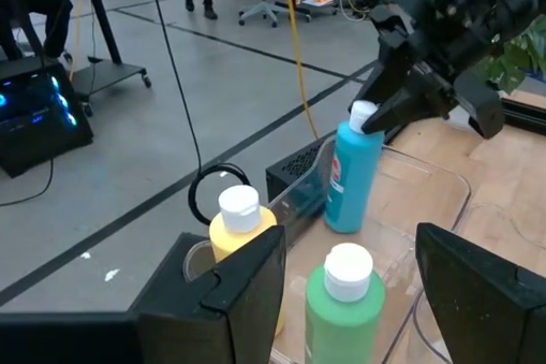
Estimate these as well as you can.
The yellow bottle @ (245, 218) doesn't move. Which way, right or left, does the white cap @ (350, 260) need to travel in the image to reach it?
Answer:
Left
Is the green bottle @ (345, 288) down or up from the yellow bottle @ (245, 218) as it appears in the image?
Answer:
Down
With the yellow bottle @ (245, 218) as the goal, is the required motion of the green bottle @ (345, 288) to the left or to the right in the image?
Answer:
Left
